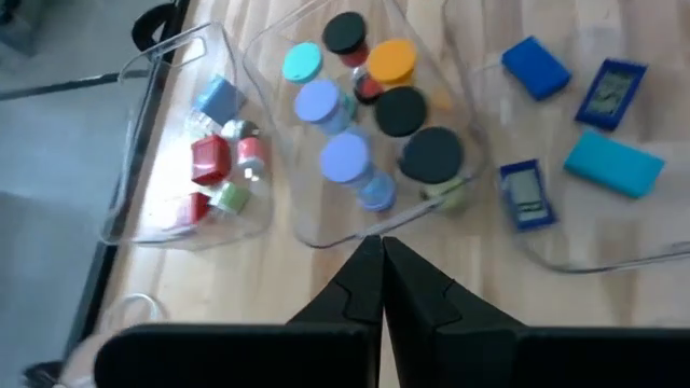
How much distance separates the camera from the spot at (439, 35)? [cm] roughly 42.4 cm
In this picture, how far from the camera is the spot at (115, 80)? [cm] roughly 241.7 cm
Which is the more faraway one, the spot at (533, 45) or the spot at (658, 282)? the spot at (533, 45)
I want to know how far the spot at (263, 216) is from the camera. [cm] roughly 43.5 cm
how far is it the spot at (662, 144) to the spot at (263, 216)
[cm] roughly 40.9 cm
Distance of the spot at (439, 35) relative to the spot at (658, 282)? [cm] roughly 33.4 cm
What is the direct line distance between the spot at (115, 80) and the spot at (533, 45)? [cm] roughly 282.3 cm
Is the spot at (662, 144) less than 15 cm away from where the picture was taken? no
